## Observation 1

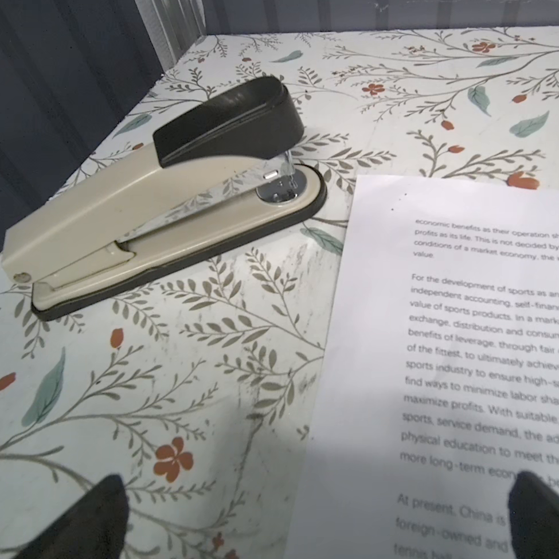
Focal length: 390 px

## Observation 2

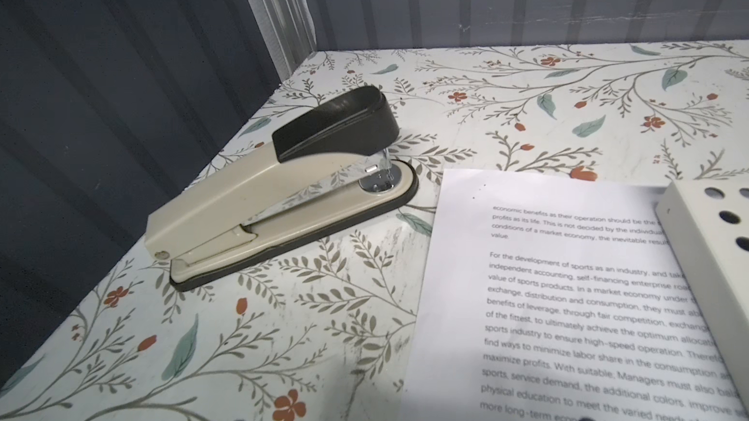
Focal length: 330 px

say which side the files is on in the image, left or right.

right

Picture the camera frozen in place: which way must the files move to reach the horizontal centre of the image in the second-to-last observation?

left

